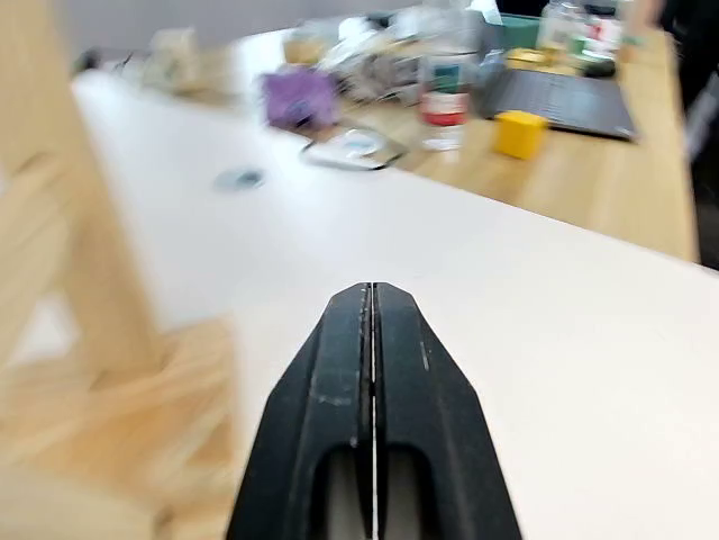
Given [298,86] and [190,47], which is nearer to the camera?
[298,86]

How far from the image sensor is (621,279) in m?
0.29

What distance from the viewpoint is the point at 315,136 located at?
0.52 m

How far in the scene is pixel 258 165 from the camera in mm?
418

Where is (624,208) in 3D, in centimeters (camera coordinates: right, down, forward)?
(30.3, -8.2, 40.8)

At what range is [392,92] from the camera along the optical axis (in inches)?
26.00

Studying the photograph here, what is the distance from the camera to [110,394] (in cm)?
20.3

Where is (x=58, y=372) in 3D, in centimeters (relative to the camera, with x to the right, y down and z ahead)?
(-19.3, 5.9, 21.1)

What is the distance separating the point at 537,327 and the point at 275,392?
0.24 meters

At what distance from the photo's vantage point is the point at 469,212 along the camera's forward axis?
1.189 ft

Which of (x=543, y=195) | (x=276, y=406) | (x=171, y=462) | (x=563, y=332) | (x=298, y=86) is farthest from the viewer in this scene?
(x=298, y=86)

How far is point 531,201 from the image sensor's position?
16.20 inches

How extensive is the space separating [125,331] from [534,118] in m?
0.53

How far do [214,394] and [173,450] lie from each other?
0.03m

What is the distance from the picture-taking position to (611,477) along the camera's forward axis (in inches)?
7.23

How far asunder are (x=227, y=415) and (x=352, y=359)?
16.4 cm

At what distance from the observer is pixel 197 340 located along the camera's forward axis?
0.761ft

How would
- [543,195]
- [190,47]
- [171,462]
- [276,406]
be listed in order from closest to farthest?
[276,406], [171,462], [543,195], [190,47]

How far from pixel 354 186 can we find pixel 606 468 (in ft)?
1.08

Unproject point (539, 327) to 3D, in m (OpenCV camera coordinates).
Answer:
(0.126, 0.037, 0.254)

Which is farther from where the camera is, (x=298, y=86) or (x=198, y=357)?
(x=298, y=86)

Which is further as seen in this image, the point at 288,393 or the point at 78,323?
the point at 78,323

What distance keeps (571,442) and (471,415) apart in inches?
7.15
